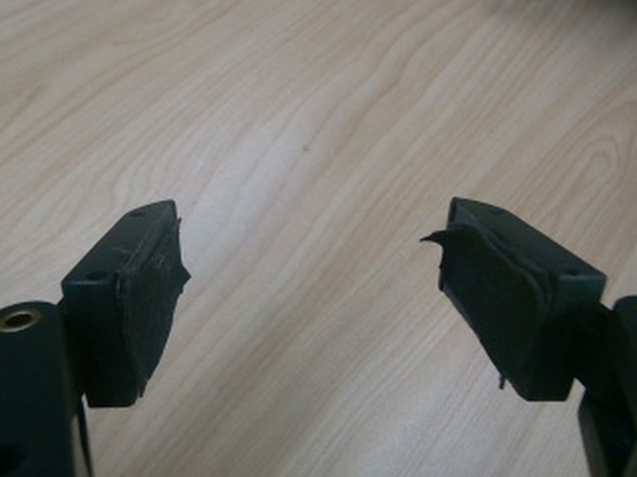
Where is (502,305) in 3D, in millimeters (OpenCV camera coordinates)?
(35, 13, 86)

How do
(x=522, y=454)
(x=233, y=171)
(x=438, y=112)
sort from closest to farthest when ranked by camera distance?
(x=522, y=454) < (x=233, y=171) < (x=438, y=112)

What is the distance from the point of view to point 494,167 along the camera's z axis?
23.0 centimetres

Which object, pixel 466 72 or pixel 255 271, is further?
pixel 466 72

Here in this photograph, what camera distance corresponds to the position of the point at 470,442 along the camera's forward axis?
6.67 inches

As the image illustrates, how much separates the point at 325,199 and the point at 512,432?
122mm

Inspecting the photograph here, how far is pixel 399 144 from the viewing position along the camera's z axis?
0.741ft

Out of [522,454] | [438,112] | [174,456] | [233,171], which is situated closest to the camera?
[174,456]

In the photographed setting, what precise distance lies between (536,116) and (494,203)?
0.234ft

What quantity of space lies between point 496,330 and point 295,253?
0.111 meters

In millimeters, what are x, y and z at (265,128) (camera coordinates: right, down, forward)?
(-27, -56, 216)

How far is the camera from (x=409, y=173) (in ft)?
0.717

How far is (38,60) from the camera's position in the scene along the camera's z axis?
211mm

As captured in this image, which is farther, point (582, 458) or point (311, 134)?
point (311, 134)

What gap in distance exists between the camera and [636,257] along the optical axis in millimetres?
221

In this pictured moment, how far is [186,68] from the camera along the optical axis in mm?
225

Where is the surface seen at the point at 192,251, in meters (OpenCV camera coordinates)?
(-0.054, 0.006, 0.181)

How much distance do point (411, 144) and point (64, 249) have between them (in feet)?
0.564

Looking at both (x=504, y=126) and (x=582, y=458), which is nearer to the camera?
(x=582, y=458)

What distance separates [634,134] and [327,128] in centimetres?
17.8

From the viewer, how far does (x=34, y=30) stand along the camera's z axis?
21.9 cm

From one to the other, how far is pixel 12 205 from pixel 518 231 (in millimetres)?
192

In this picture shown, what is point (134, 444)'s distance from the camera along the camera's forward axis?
14.6 centimetres
